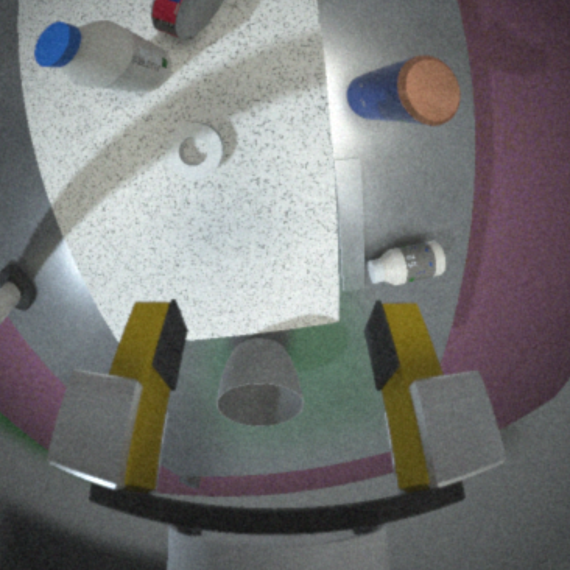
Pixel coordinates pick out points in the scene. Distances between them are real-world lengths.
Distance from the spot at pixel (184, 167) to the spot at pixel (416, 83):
9.1 inches
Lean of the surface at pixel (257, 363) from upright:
6°
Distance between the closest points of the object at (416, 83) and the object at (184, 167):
5.5 inches
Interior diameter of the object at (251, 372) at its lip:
4.9 inches
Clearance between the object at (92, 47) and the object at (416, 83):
7.4 inches
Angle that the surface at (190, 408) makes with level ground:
0°
